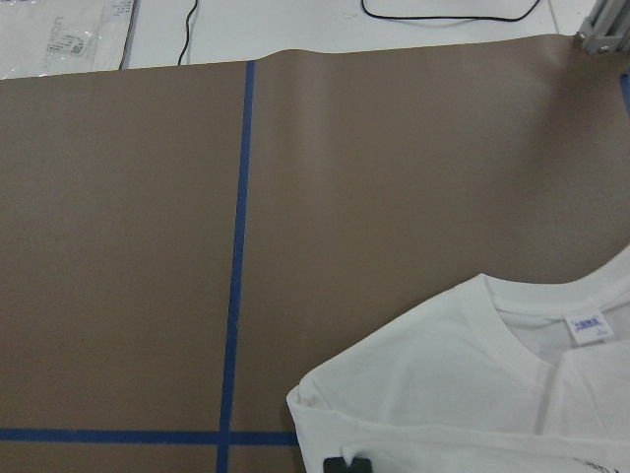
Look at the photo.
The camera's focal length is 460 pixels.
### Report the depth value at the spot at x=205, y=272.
17.3 in

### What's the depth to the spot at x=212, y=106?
20.3 in

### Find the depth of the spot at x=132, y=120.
20.4 in

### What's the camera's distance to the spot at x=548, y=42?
19.6 in

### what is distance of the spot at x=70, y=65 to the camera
27.6 in

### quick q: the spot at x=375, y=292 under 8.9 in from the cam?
nope

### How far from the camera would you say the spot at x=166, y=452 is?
14.9 in

